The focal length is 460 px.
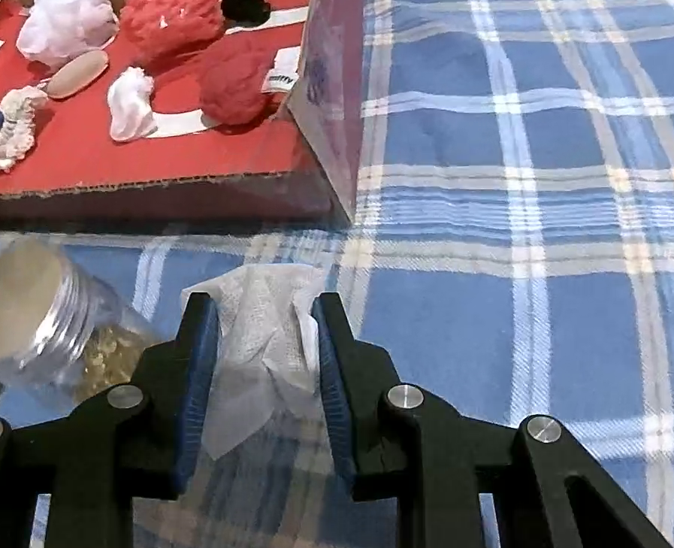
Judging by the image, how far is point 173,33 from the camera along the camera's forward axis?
0.246 m

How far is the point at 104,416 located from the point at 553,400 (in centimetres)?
12.8

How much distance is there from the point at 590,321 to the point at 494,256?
0.044m

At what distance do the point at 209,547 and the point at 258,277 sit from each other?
0.296 feet

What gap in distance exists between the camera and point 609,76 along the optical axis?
200mm

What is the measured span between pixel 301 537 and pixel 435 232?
0.386ft

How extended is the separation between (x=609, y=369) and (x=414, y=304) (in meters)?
0.075

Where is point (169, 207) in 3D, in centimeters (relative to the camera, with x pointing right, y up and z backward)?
(-6.6, 2.6, -17.5)

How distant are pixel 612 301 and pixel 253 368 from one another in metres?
0.125

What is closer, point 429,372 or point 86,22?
point 429,372

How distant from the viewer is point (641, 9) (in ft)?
0.727

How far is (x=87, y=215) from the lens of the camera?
0.188 meters

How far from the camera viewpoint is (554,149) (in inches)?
7.27

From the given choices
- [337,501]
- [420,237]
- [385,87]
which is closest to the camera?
[337,501]

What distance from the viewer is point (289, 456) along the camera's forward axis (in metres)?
0.141

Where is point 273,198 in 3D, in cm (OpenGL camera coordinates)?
(-2.3, 2.7, -16.5)

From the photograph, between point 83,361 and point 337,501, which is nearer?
point 83,361

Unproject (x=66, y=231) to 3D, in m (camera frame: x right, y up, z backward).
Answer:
(-0.133, 0.017, -0.202)

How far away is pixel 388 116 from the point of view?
21.3 centimetres

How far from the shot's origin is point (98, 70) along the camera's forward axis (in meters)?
0.281

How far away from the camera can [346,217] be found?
0.590ft

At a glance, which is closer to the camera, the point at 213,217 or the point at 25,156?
the point at 213,217

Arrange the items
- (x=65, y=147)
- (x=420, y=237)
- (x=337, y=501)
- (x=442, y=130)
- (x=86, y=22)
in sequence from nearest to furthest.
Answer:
(x=337, y=501), (x=420, y=237), (x=442, y=130), (x=65, y=147), (x=86, y=22)
